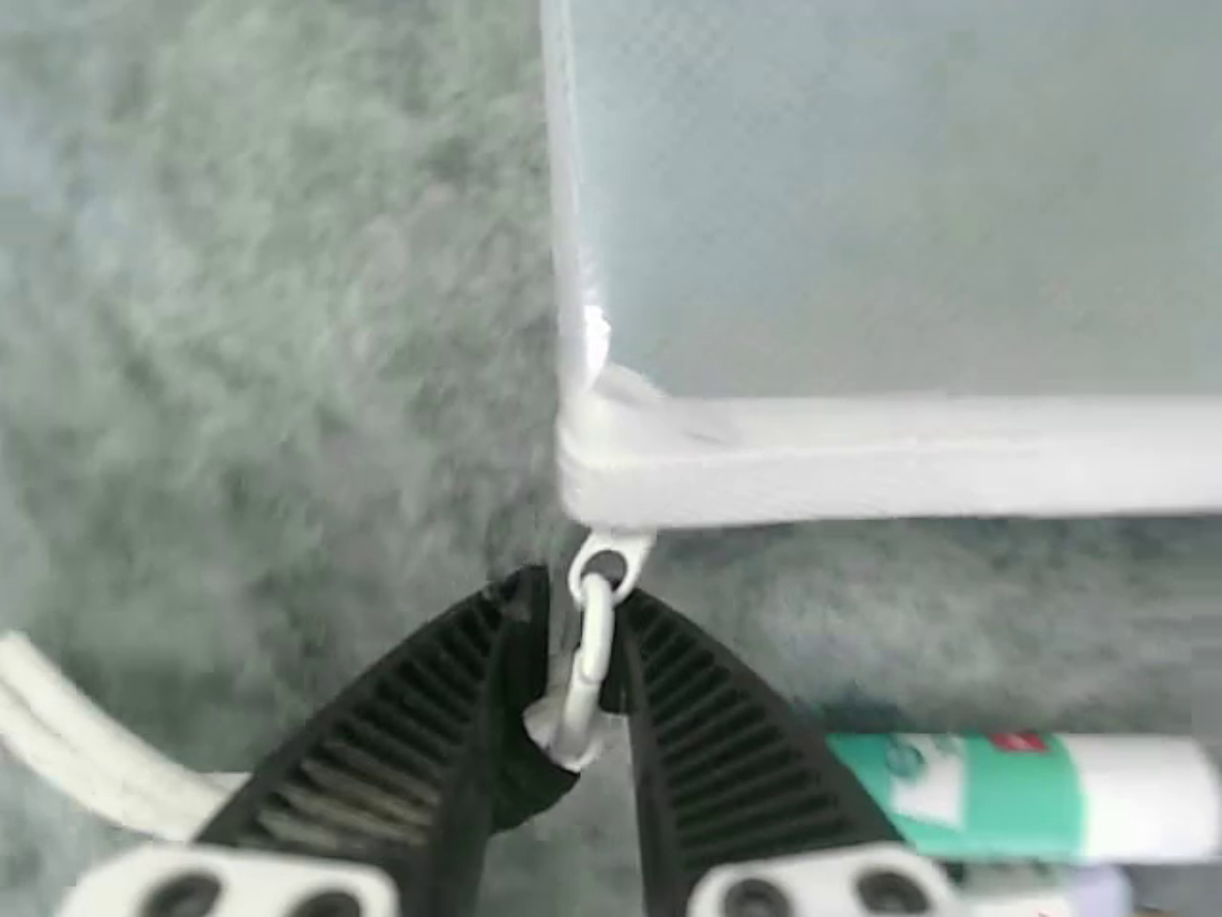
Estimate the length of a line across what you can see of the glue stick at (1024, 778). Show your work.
Actual size ≈ 2.0 cm
Edges: (1023, 861), (1025, 733)
Size in pixels = √((1025 - 1023)² + (861 - 733)²) = 128 px
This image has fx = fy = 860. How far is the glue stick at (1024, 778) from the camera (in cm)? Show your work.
Distance from the camera = focal length × actual size / size in pixels = 860 × 2.0 / 128 = 13.4 cm
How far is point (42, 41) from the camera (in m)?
0.134
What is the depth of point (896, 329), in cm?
12.9
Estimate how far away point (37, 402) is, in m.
0.149
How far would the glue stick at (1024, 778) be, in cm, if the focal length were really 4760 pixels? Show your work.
Distance from the camera = focal length × actual size / size in pixels = 4760 × 2.0 / 128 = 74.4 cm
